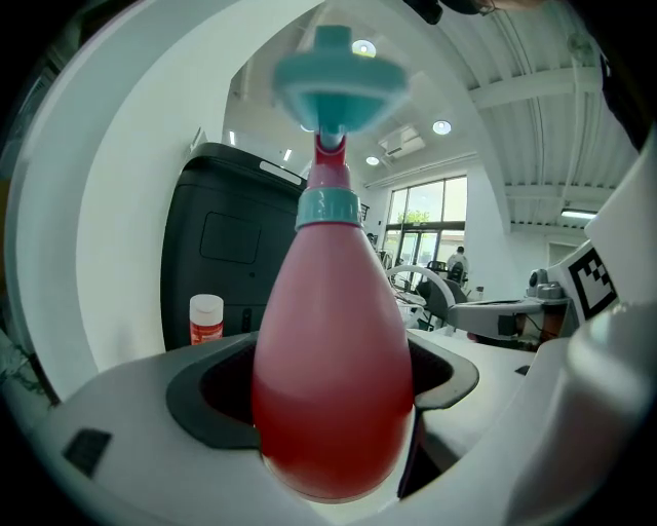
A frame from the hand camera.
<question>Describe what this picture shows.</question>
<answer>A fisheye view of a pink bottle with a teal top in front of the gripper, with a dark case, a small white-capped container and a bright room with a large window behind it.</answer>
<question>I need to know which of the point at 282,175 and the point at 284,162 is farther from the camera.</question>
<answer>the point at 284,162</answer>
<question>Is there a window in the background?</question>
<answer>Yes, there is.</answer>
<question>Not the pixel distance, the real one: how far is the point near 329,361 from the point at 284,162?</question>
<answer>roughly 6.84 metres</answer>
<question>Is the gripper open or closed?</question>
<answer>The gripper looks open, with its jaws apart on either side of the pink bottle.</answer>
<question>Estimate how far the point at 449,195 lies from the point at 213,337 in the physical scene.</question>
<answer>roughly 6.03 metres</answer>
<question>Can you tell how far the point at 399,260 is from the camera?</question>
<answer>roughly 5.59 metres</answer>
